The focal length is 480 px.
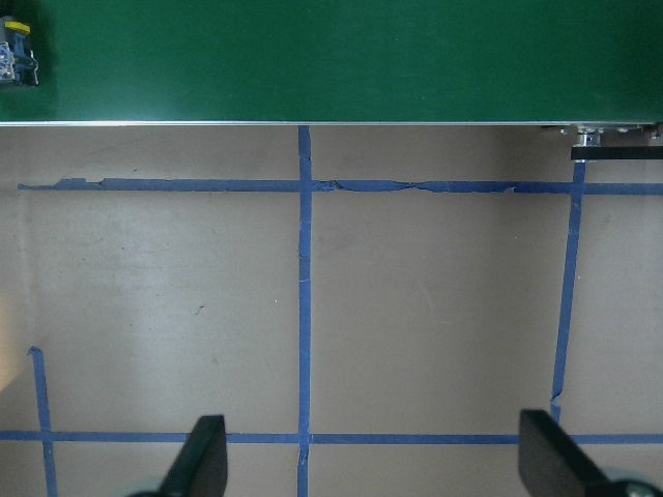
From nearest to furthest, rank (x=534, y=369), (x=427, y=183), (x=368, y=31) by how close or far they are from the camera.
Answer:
(x=368, y=31) → (x=427, y=183) → (x=534, y=369)

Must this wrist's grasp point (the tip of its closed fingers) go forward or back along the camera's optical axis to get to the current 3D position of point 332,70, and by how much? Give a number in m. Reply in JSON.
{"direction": "forward", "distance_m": 0.174}

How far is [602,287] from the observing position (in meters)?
0.437

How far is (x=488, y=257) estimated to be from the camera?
1.415ft

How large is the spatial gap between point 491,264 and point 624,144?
0.140 meters

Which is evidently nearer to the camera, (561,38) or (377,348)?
(561,38)

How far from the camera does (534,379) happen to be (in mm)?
452

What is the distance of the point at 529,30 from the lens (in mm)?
331

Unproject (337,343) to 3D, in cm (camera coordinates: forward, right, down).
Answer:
(44.5, 0.3, 8.7)

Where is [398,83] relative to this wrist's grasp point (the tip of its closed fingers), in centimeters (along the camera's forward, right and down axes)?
(17.5, 3.3, -17.3)

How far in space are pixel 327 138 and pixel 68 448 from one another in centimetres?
38.4

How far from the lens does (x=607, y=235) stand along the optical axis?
428mm

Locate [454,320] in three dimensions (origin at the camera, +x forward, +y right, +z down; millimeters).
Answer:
(442, 110, 66)

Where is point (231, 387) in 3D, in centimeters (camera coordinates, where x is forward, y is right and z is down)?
(45.2, -9.6, 13.1)

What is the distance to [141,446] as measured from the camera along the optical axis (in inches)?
18.18

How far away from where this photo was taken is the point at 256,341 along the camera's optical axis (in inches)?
17.48

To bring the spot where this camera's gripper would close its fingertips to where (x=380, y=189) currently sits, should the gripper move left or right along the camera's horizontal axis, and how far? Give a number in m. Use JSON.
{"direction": "right", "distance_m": 0.029}

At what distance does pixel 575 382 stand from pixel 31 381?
1.675 feet

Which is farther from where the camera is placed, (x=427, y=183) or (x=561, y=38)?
(x=427, y=183)

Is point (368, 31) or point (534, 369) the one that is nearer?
point (368, 31)

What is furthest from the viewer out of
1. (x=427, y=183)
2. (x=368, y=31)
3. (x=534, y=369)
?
(x=534, y=369)

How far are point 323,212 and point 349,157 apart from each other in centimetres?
5.3

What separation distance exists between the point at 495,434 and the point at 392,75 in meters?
0.344

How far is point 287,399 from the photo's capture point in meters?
0.454

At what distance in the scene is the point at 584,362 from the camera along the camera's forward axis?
44.9 centimetres

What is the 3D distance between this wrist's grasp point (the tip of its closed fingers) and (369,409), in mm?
312

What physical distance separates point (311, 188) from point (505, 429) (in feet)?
0.961
